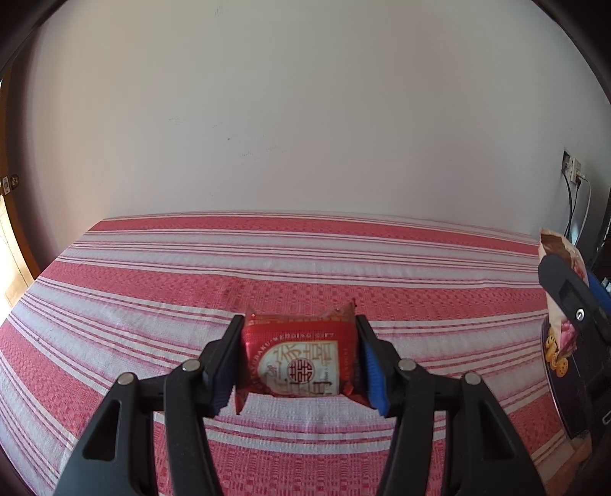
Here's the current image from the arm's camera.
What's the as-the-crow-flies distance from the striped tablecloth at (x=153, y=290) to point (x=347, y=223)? roughly 0.317 m
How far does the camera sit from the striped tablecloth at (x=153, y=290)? roughly 0.241 m
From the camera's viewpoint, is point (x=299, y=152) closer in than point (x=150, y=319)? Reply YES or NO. NO
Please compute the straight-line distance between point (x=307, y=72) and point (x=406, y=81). roughly 0.171 m
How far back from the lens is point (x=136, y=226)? roughly 0.388 m
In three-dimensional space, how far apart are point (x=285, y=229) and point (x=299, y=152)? roughly 0.139 m
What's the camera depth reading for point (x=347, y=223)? roughly 0.395 m
